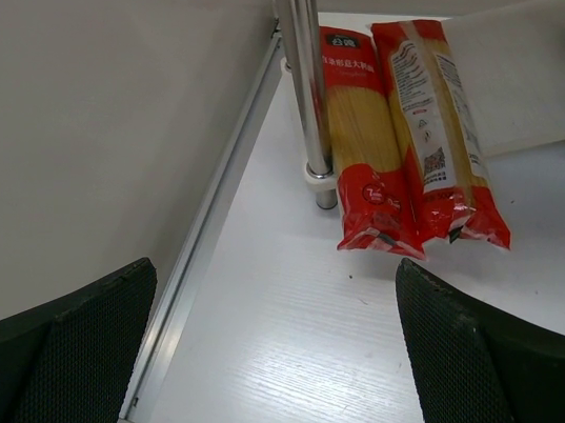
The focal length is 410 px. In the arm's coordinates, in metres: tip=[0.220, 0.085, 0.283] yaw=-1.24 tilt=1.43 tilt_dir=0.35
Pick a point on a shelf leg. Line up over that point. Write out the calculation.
Shelf leg: at (305, 78)
Where the gripper would land: (325, 387)
Offset right in the image ≈ 0.006 m, ignoring height (the point only appears left of the landing spot because of the viewpoint)
Offset up in the image ≈ 0.186 m
Image right, in the arm's axes = (cos(yaw), sin(yaw)) = (cos(-1.24), sin(-1.24)) = (0.325, -0.946)
Image up, in the arm's axes = (-sin(yaw), cos(yaw)) = (0.946, 0.325)
Move = offset right * image right + offset up * image up = 0.006 * (0.325, -0.946) + 0.186 * (0.946, 0.325) = (0.178, 0.055) m
New position = tip + move = (0.220, 0.085) + (0.178, 0.055) = (0.398, 0.140) m
Length of the move = sqrt(0.178^2 + 0.055^2) = 0.186 m
Lined up to begin with (within 0.02 m)? 0.186 >= 0.02, so no
